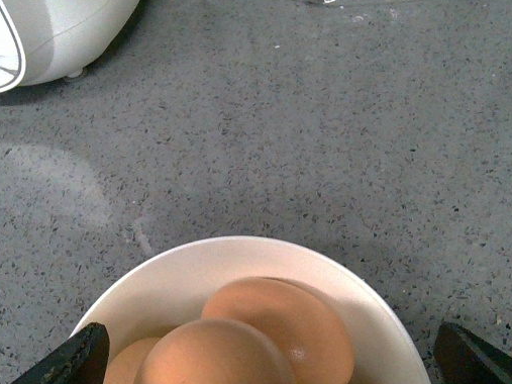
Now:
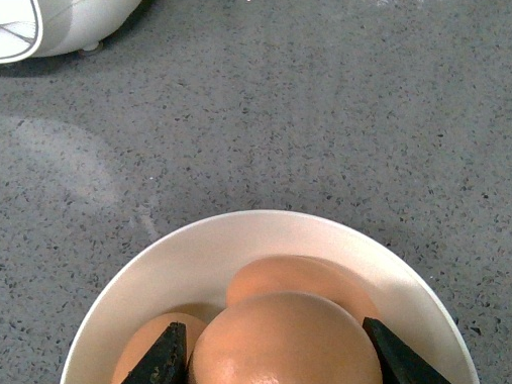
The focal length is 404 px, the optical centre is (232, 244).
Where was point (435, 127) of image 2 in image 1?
[408, 142]
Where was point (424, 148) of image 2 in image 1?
[397, 163]
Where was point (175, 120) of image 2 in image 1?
[156, 144]
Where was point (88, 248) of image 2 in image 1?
[74, 273]
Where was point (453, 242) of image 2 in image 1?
[425, 255]
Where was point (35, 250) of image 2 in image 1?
[23, 276]
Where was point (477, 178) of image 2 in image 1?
[447, 191]
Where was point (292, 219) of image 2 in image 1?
[262, 244]
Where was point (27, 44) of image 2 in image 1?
[12, 76]
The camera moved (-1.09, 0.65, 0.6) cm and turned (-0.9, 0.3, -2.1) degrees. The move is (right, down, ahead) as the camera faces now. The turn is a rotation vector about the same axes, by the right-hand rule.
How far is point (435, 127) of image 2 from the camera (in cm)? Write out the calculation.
Match in image 1: (408, 142)
Lens distortion: small
With the camera's turn undone = (408, 142) rotated by (0.9, -0.3, 2.1) degrees = (410, 142)
Parallax in x = 410 − 435 = -25 px
Pixels from centre = 410 − 232 = 178 px
Depth = (focal length × move right − pixels from centre × move ahead) / parallax = (404 × (-1.09) − 178 × 0.6) / (-25) = (-440.36 − 106.8) / (-25) = -547.16 / (-25) = 21.9 cm
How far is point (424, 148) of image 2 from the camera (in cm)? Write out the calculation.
Match in image 1: (397, 163)
Lens distortion: small
With the camera's turn undone = (397, 163) rotated by (0.9, -0.3, 2.1) degrees = (398, 163)
Parallax in x = 398 − 424 = -26 px
Pixels from centre = 398 − 232 = 166 px
Depth = (focal length × move right − pixels from centre × move ahead) / parallax = (404 × (-1.09) − 166 × 0.6) / (-26) = (-440.36 − 99.6) / (-26) = -539.96 / (-26) = 20.8 cm
